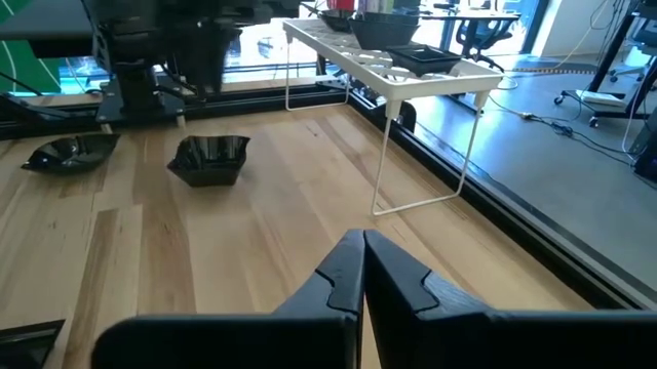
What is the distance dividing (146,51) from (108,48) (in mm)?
46

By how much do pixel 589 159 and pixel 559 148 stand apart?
20.5cm

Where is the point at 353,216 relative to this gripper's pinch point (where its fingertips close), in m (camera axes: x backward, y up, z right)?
(-0.269, -0.017, 0.011)

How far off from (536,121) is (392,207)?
311.6 centimetres

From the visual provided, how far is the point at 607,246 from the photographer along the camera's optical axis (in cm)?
163.8

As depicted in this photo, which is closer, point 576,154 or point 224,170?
point 224,170

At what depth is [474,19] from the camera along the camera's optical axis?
304.4 cm

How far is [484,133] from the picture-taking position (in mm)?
2660

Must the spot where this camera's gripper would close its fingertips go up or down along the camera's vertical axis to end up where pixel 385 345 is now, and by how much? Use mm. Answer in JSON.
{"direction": "down", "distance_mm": 20}

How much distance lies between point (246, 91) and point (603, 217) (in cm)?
208.0

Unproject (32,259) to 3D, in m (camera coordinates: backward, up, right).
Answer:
(-0.299, -0.068, -0.274)

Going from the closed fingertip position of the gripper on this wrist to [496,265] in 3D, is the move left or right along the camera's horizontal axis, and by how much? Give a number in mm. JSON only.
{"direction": "right", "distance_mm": 149}

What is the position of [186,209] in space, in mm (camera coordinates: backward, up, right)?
(-371, -27, -165)

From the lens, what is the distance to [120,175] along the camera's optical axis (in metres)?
0.42

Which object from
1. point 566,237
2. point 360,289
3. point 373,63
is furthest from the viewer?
point 566,237

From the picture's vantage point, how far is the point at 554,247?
1.081 feet

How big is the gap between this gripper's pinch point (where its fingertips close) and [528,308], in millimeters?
254

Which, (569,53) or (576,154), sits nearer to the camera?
(576,154)

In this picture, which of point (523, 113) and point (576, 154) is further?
point (523, 113)

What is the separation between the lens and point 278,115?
1.972ft

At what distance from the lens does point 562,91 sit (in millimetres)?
3412

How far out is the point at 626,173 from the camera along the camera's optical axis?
2.25 metres

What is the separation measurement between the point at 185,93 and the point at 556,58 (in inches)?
193.64

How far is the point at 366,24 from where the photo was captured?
1.328 feet

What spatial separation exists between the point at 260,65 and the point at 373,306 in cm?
364.3

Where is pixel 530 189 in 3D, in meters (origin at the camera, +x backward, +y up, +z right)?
(-2.031, -0.022, 1.202)

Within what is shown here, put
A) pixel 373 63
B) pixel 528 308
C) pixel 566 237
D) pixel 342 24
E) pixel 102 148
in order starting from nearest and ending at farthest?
pixel 528 308 < pixel 373 63 < pixel 102 148 < pixel 342 24 < pixel 566 237
